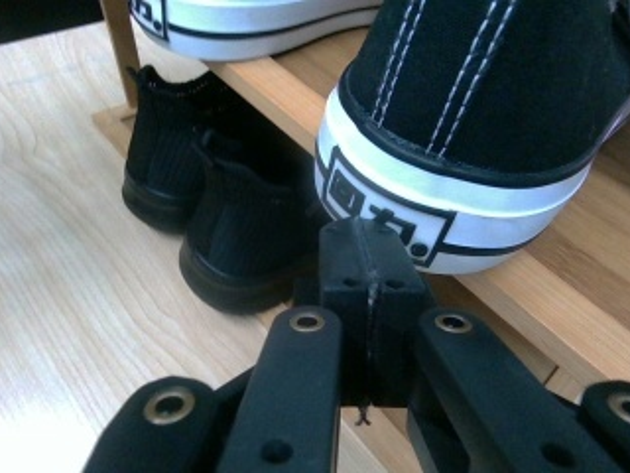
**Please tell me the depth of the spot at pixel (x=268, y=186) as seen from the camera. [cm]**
24.5 centimetres

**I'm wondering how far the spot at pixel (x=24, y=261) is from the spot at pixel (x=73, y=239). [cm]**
3.7 centimetres

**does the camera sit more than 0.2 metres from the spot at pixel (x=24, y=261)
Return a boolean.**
true

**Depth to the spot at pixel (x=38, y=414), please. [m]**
0.259 metres

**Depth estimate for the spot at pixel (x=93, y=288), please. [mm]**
315 millimetres

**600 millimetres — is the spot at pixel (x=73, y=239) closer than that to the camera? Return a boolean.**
true

